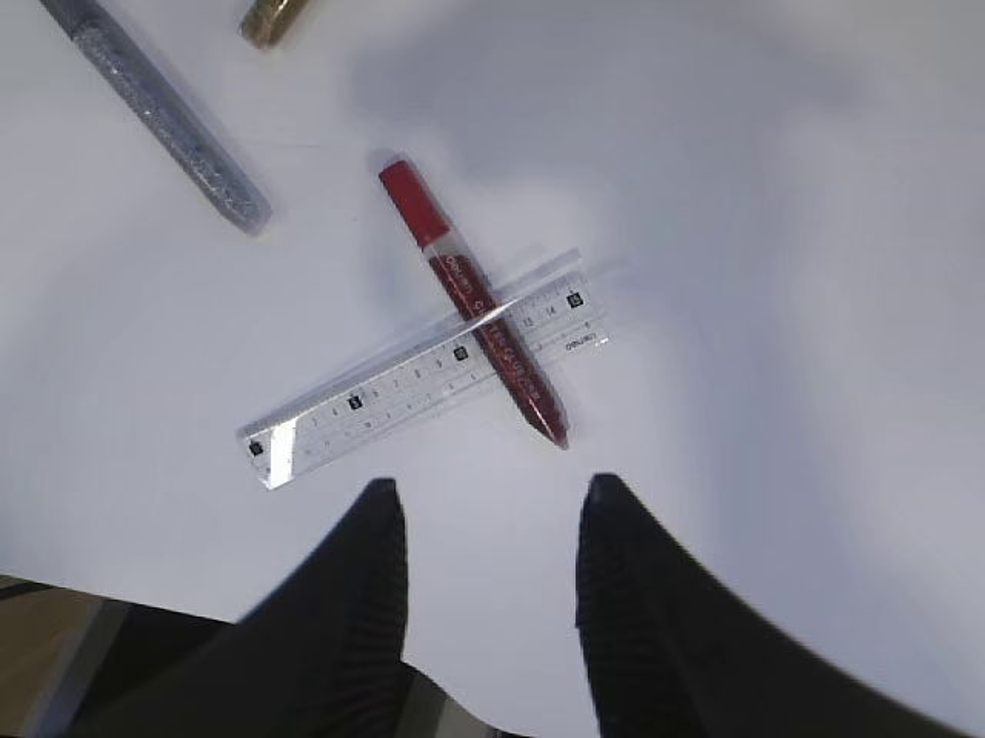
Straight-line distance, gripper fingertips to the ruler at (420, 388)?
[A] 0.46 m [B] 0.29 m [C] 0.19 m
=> [C] 0.19 m
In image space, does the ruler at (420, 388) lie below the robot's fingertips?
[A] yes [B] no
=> [B] no
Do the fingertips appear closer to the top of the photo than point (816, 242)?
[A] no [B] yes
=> [A] no
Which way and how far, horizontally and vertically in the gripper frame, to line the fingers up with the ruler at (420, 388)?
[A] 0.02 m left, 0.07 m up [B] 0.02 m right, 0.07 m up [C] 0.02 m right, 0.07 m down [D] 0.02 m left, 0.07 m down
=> [D] 0.02 m left, 0.07 m down
